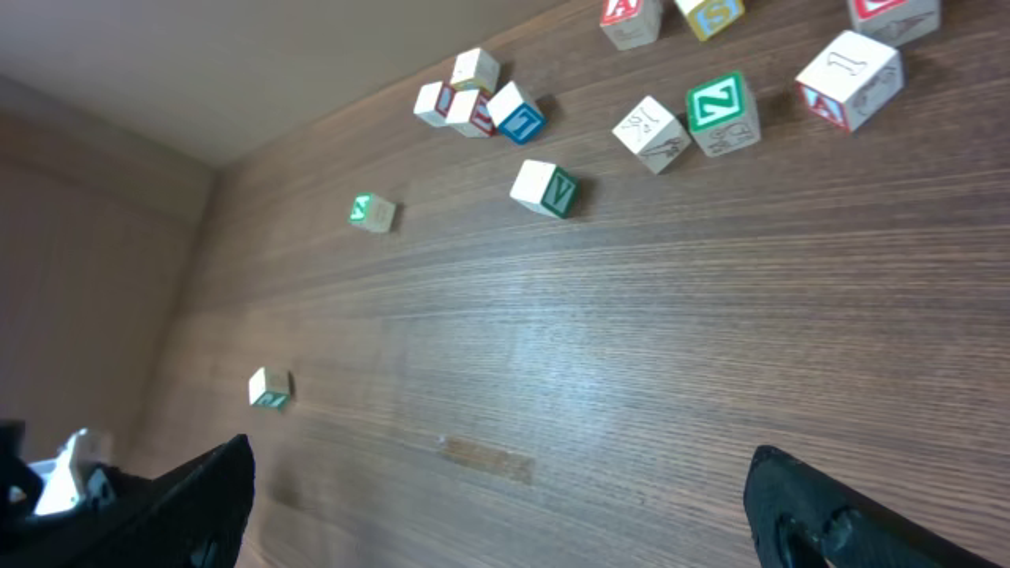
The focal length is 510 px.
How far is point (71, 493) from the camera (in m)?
0.39
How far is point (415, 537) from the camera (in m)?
0.37
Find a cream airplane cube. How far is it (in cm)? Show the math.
Position in the image: (886, 26)
Opposite edges: (852, 23), (939, 23)
Apparent size = 939 - 852 = 87 px
Real size ~ 4.2 cm
Distance from the camera = focal length * real size / apparent size = 510 * 4.2 / 87 = 24.6 cm
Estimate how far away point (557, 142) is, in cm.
39.1
